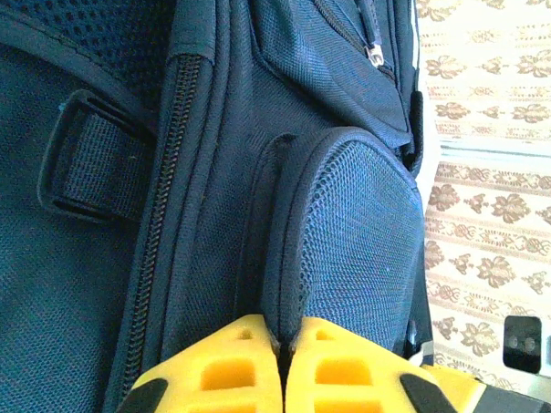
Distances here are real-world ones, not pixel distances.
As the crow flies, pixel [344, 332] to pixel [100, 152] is 0.076 m.
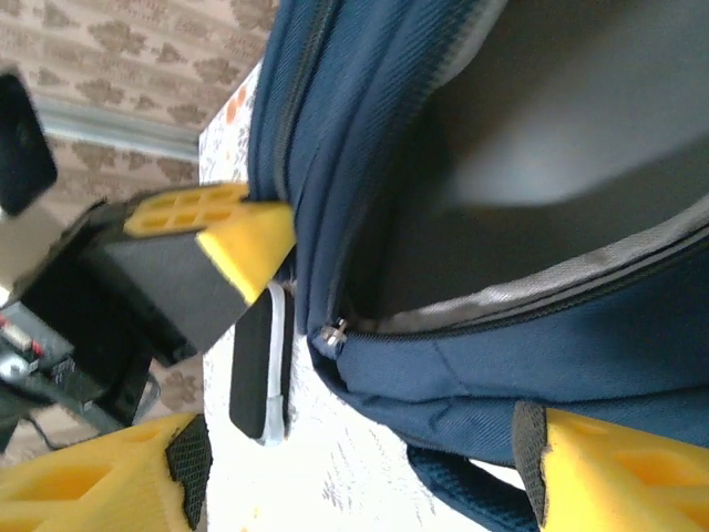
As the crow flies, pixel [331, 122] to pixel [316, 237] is 0.044 m.
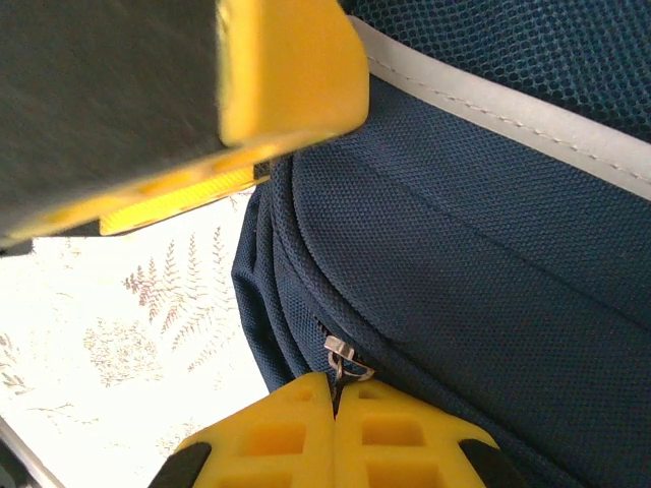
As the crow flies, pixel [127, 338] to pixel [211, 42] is 0.280 m.
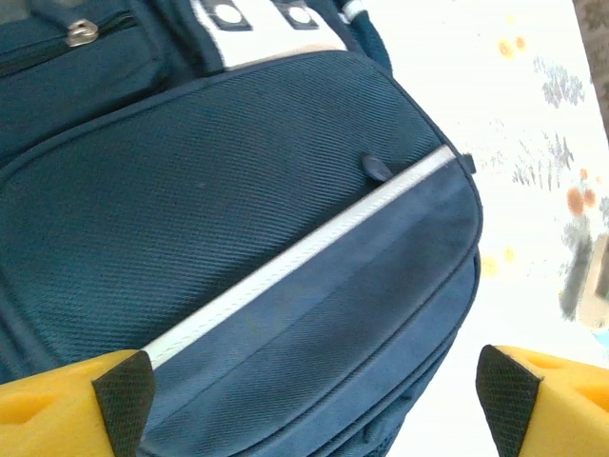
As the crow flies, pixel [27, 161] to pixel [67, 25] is 0.085 m.
